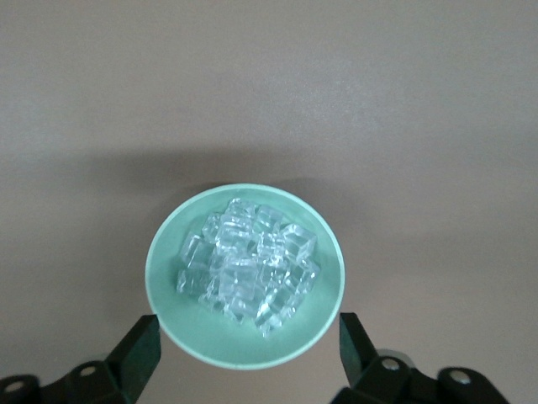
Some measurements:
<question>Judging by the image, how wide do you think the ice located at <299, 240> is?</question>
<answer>Approx. 2.4 cm</answer>
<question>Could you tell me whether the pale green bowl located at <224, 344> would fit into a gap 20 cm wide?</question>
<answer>Yes</answer>
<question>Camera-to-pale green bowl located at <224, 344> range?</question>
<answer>Approx. 24.6 cm</answer>
